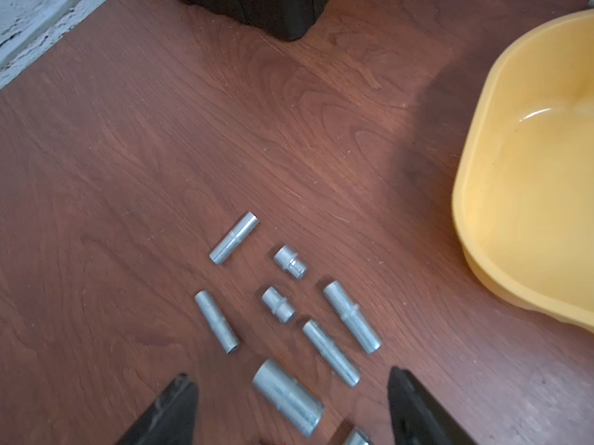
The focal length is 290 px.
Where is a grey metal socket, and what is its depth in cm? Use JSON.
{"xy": [245, 225], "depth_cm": 23.1}
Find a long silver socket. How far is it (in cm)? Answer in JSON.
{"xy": [299, 406], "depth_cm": 18.0}
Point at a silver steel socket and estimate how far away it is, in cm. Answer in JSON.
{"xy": [320, 338], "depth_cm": 19.5}
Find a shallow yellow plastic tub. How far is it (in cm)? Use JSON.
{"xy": [584, 189], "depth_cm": 19.8}
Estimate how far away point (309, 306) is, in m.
0.212
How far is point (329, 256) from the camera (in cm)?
22.0
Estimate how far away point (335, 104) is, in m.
0.261
